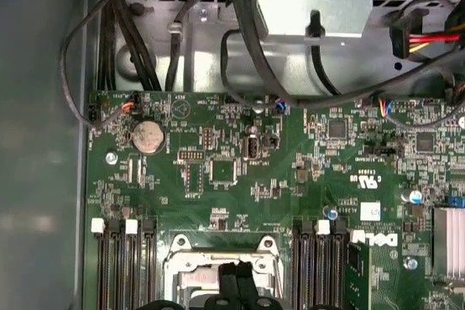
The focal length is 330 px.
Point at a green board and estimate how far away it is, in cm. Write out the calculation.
Position in the image: (234, 175)
Edge pixels: (86, 209), (432, 220)
Span in the image = √((432 - 86)² + (220 - 209)²) = 346 px
Actual span ≈ 22.4 cm
Depth = focal length × actual span / span in the image = 330 × 22.4 / 346 = 21.4 cm
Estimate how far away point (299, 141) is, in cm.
21.5
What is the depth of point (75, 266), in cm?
20.4
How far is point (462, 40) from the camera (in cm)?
13.6
